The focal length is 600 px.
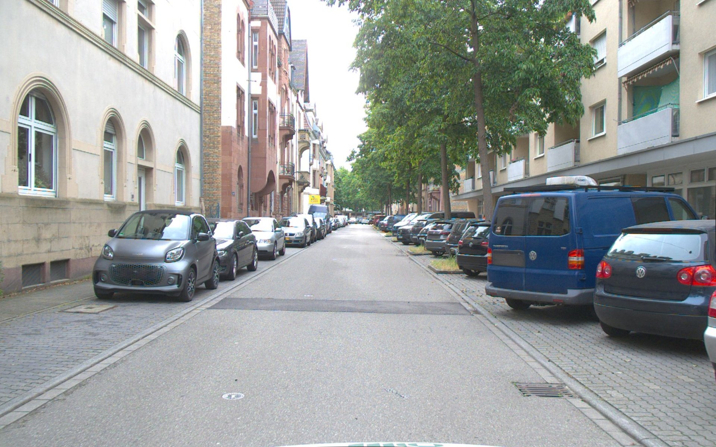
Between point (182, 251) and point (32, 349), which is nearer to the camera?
point (32, 349)

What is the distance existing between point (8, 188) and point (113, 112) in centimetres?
497

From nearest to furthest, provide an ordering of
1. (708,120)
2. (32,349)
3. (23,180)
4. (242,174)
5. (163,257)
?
(32,349), (163,257), (23,180), (708,120), (242,174)

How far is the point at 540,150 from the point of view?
114 feet

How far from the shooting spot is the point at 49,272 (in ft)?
38.7

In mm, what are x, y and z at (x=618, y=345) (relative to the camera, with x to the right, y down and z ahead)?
(3131, 1479, 7413)

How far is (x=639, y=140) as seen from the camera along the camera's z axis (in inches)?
823

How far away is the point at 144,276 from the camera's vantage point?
1027cm

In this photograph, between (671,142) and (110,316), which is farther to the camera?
(671,142)

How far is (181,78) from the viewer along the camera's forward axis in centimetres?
2191

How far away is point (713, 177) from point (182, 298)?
1508 cm

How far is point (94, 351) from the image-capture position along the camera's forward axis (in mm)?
6721

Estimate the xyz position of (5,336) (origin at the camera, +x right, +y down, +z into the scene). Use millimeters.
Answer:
(-4379, 1356, 7361)

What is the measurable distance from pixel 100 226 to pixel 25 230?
3229 mm

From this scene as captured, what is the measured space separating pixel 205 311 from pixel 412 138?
22.3m

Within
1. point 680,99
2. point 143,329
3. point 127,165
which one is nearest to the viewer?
point 143,329

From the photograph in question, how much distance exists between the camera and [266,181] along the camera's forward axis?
1304 inches

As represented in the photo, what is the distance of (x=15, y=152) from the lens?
10.8m

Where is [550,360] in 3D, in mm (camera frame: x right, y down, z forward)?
(2133, 1534, 6871)

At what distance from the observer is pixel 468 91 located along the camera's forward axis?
855 inches

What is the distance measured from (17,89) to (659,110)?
59.5 ft

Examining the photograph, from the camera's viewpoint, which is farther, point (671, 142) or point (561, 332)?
point (671, 142)

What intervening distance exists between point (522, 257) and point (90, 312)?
6686 mm
